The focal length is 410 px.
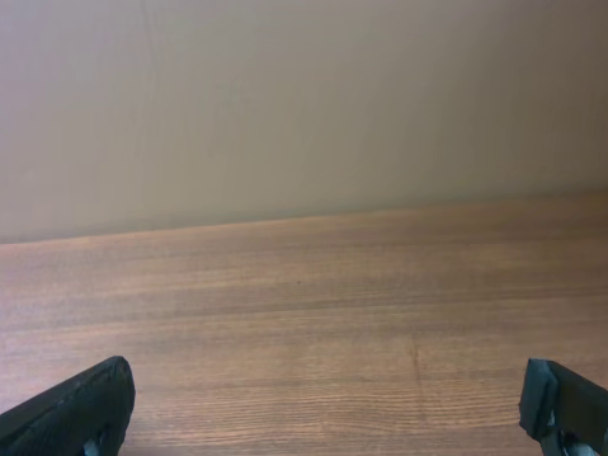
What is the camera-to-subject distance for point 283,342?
0.383m

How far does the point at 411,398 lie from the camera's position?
0.305 meters

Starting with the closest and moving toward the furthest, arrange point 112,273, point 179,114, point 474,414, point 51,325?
point 474,414 → point 51,325 → point 112,273 → point 179,114

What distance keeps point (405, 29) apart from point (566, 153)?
29.8cm

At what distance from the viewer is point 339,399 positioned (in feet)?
1.034

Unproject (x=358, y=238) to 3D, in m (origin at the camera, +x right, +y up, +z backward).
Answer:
(0.074, -0.014, -0.544)

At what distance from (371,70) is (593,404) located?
534mm

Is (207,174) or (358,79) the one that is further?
(207,174)

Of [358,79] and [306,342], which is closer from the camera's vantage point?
[306,342]

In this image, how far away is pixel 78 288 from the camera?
1.713 ft

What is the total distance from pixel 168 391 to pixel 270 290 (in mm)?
153

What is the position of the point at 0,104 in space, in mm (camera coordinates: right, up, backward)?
(-418, 170, -596)

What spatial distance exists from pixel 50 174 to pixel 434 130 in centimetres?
57.1

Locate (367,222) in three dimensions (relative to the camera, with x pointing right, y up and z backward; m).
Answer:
(0.092, 0.007, -0.584)

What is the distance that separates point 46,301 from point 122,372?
49.1cm

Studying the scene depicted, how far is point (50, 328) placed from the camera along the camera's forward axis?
45.4cm

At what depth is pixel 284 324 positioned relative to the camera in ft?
1.331

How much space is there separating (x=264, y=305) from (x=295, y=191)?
0.236 metres

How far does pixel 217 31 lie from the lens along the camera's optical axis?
534 millimetres

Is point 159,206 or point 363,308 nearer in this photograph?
point 363,308

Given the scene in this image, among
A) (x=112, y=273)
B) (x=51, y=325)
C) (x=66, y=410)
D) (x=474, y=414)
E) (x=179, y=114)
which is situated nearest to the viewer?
(x=66, y=410)

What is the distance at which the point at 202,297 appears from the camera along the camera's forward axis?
46.8 centimetres

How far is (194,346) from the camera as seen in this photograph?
1.297 ft
